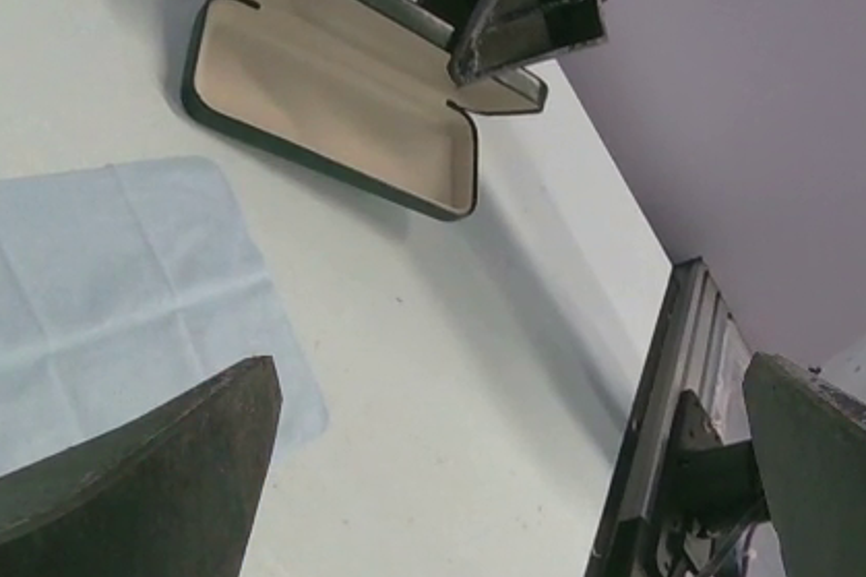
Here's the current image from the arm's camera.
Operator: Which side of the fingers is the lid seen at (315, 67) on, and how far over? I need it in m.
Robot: 0.103 m to the left
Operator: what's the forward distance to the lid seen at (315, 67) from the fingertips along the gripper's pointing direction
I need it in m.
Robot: 0.264 m
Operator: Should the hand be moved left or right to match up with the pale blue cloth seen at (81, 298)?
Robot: left
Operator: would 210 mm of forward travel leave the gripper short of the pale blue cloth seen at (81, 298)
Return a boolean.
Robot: false
